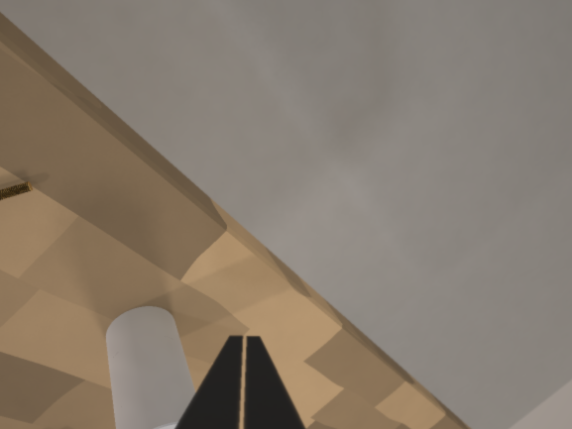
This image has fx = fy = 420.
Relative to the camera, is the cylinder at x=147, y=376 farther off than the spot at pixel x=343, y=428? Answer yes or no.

No

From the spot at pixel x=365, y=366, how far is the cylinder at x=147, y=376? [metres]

Estimated: 0.211 m.

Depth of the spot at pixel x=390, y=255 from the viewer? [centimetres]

182.0 cm.

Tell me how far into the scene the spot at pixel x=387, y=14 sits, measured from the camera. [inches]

47.7 in or so.

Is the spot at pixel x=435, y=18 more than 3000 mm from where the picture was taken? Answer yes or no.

No

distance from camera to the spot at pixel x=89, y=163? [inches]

Depth: 6.5 in.

